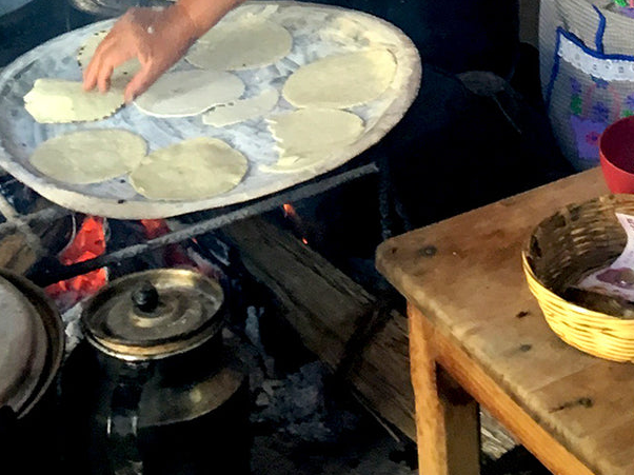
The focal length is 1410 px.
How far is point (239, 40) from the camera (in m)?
3.25
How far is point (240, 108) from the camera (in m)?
3.02
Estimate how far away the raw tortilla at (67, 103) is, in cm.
293.2
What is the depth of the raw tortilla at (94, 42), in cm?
309.8
